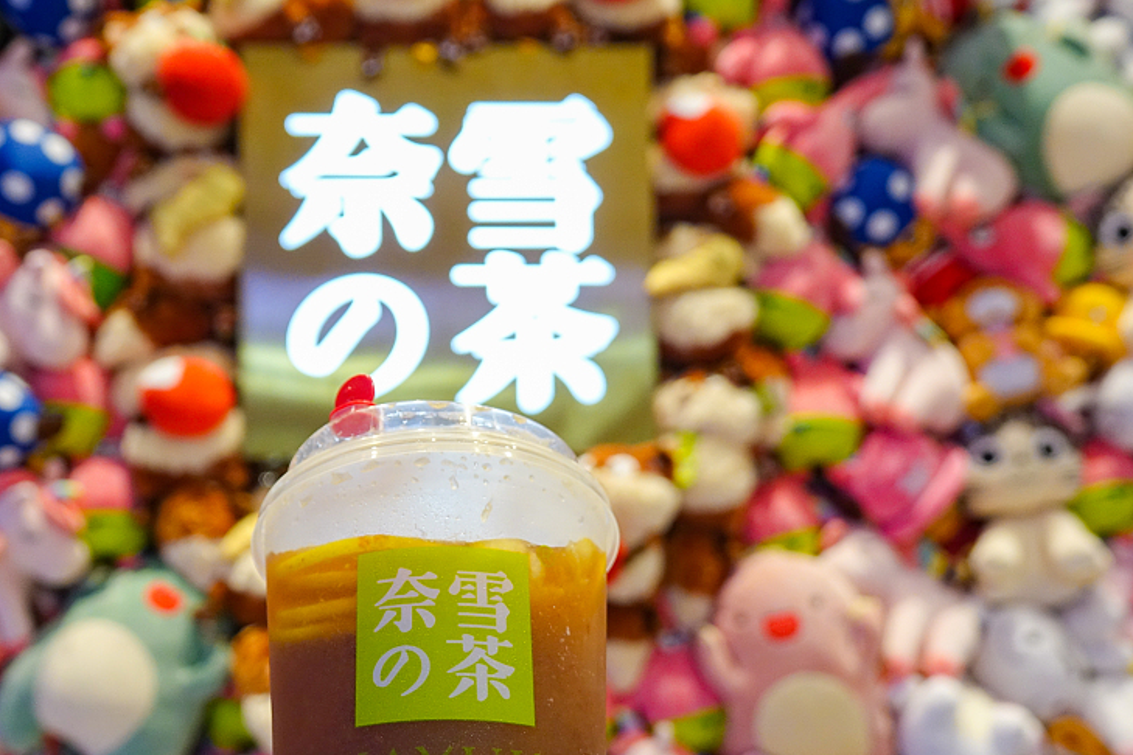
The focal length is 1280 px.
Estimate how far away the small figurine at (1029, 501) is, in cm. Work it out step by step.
Endpoints: (1039, 425), (1039, 606)
Real size ≈ 19.2 cm
Apparent size = 606 − 425 = 181 px
Distance from the camera = focal length × real size / apparent size = 1280 × 19.2 / 181 = 135.8 cm
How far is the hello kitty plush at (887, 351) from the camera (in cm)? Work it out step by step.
Endpoints: (861, 282), (964, 414)
Real size ≈ 17.9 cm
Apparent size = √((964 − 861)² + (414 − 282)²) = 167 px
Distance from the camera = focal length × real size / apparent size = 1280 × 17.9 / 167 = 137.2 cm
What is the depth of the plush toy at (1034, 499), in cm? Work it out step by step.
Endpoints: (1041, 425), (1041, 606)
Real size ≈ 19.2 cm
Apparent size = 606 − 425 = 181 px
Distance from the camera = focal length × real size / apparent size = 1280 × 19.2 / 181 = 135.8 cm
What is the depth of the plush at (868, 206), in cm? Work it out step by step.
Endpoints: (874, 155), (874, 245)
Real size ≈ 10.2 cm
Apparent size = 245 − 155 = 90 px
Distance from the camera = focal length × real size / apparent size = 1280 × 10.2 / 90 = 145.1 cm
